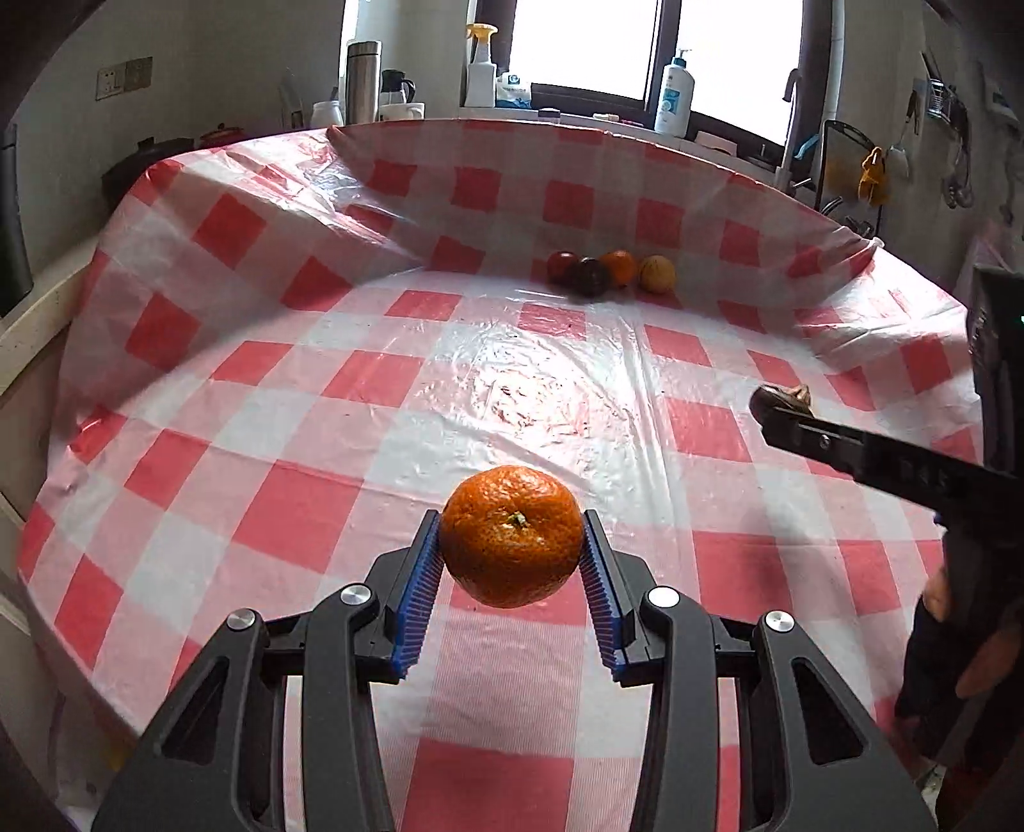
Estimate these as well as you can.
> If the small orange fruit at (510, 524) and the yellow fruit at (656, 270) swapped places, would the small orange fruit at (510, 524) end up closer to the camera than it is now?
no
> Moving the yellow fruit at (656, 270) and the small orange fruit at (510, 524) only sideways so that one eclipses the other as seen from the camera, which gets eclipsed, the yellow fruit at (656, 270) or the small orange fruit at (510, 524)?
the yellow fruit
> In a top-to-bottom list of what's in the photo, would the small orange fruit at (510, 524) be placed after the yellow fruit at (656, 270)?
yes
